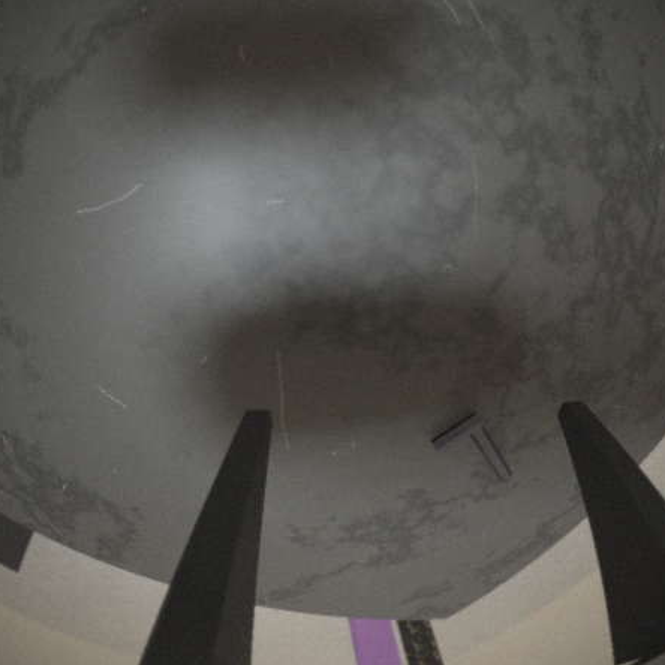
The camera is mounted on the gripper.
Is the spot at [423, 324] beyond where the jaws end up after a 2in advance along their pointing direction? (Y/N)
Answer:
N.
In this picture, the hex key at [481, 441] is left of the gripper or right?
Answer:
Measured against the claw, the hex key at [481, 441] lies right.
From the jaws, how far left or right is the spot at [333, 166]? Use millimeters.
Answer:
To line the gripper up with the spot at [333, 166], it needs to move 25mm left.
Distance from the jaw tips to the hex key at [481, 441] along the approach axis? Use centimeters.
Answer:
The forward distance from the fingertips along the tool axis to the hex key at [481, 441] is 1.9cm.
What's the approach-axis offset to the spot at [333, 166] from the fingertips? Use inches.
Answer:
The approach depth from the fingertips to the spot at [333, 166] is about 1.2in.
